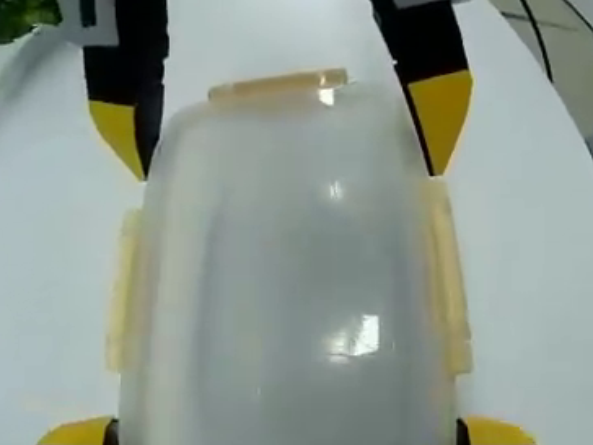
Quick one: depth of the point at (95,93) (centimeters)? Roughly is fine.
10
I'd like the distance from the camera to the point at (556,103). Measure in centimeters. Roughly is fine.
21
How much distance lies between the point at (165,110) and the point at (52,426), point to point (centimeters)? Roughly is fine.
26
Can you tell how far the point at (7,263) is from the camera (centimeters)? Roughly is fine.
23
